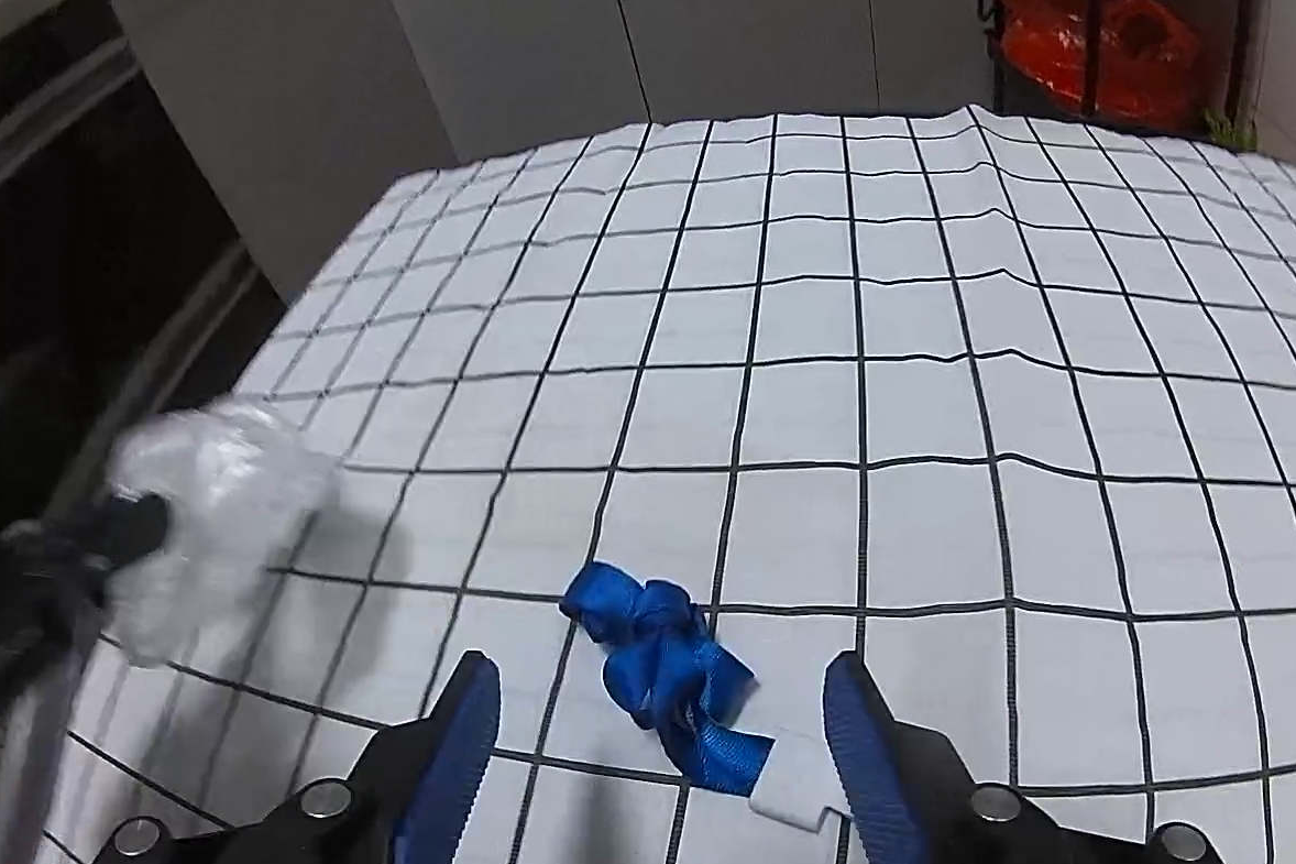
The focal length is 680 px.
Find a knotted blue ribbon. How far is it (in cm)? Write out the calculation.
Position in the image: (671, 678)
Edges: (626, 712), (715, 641)
Size in pixels = √((715 - 626)² + (712 - 641)²) = 114 px
True size ≈ 2.6 cm
Distance = focal length × true size / size in pixels = 680 × 2.6 / 114 = 15.5 cm
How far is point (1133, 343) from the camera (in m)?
0.199
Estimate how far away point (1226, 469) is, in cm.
16.2
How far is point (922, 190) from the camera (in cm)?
27.5
